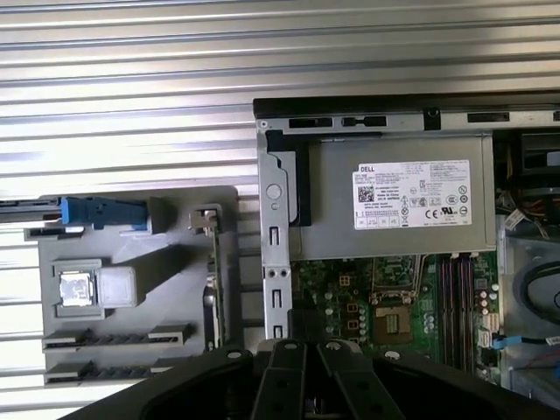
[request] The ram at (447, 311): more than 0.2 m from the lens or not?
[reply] yes
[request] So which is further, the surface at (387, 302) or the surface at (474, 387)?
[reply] the surface at (387, 302)
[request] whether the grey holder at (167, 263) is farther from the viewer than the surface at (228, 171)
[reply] no
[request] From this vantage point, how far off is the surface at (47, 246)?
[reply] 0.370 m
